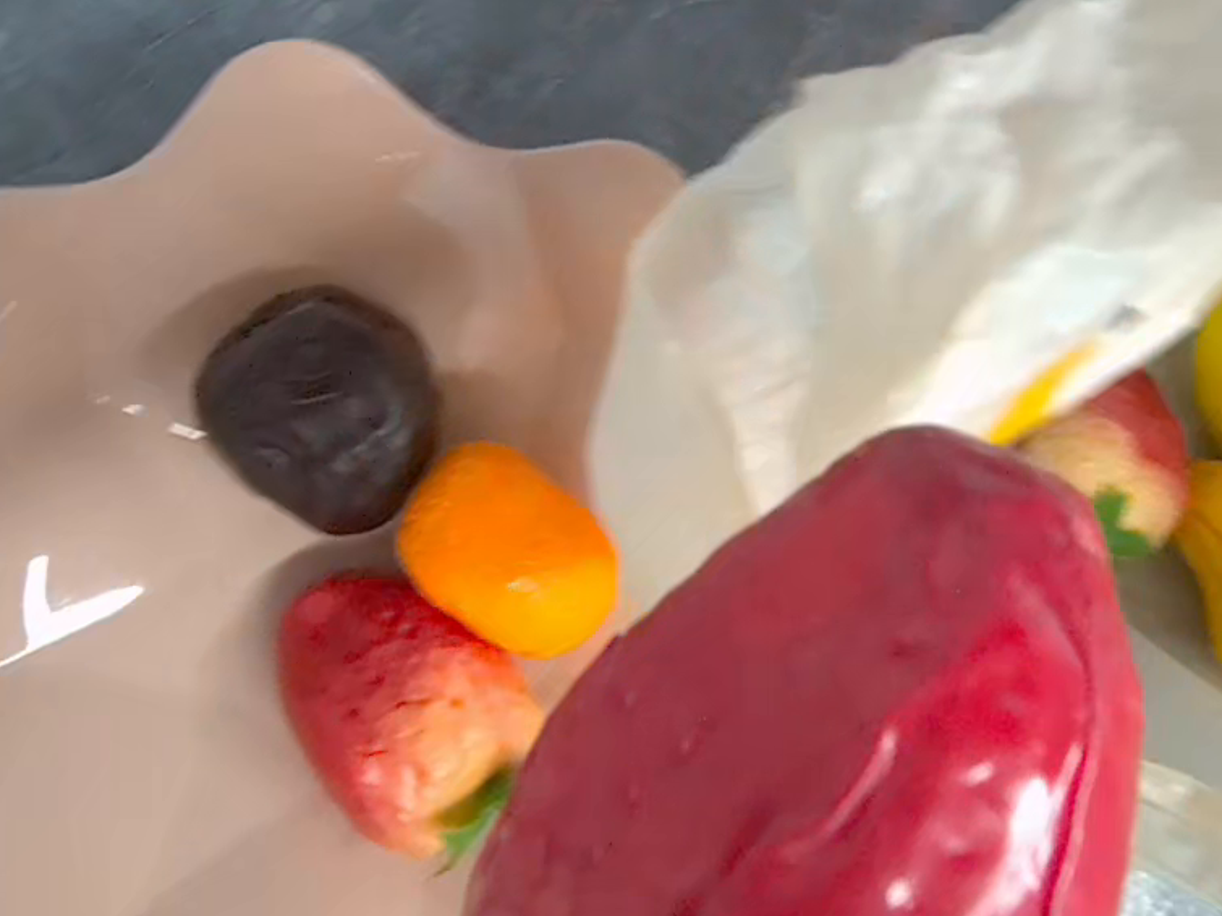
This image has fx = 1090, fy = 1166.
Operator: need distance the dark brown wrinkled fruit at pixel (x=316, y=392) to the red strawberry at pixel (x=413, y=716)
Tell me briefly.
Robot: The distance is about 3.0 in.
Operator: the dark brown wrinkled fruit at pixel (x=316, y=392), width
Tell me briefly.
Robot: Just about 2.2 in.
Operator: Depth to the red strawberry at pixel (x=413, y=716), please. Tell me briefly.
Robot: It's 10.2 in away.
